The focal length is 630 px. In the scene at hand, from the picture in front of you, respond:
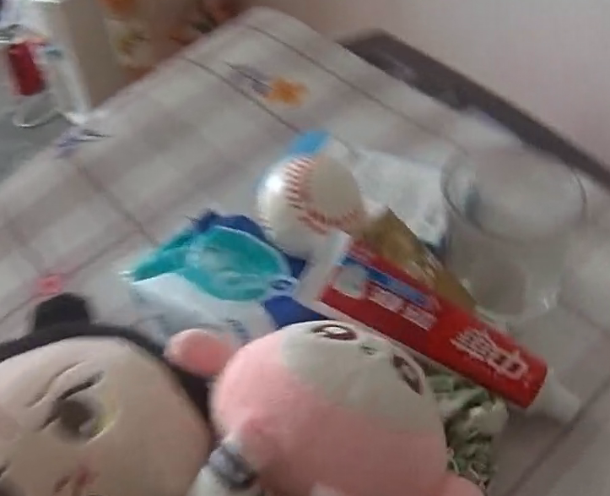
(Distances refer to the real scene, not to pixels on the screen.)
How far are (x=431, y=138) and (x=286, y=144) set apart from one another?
0.11 meters

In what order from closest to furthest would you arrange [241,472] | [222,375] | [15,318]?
[241,472], [222,375], [15,318]

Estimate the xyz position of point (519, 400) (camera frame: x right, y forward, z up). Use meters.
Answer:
(0.101, 0.278, -0.069)

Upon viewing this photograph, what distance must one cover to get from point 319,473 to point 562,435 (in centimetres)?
14.4

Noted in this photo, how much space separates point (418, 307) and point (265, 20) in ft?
1.29

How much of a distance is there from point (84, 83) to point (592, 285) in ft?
3.31

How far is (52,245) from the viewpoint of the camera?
423 mm

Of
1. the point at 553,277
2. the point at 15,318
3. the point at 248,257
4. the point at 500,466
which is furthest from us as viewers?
the point at 15,318

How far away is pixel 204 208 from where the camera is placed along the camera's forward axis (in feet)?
1.41

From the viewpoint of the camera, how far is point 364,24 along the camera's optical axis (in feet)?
2.57

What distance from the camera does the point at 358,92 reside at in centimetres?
50.6

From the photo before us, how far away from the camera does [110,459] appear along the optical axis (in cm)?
20.0

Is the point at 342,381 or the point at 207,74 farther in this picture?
the point at 207,74

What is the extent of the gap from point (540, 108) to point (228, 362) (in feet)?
1.71

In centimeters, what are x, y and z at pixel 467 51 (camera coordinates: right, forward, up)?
(17.8, 67.2, 22.4)

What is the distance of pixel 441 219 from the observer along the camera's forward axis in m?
0.37

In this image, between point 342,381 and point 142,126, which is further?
point 142,126

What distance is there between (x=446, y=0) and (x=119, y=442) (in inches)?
23.81

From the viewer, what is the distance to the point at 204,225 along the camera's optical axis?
381mm

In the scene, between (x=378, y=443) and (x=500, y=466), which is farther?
(x=500, y=466)

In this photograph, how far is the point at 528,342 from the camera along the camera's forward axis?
325mm

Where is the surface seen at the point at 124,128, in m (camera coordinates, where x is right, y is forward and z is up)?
(-0.146, 0.498, 0.101)

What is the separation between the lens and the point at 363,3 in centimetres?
76.1
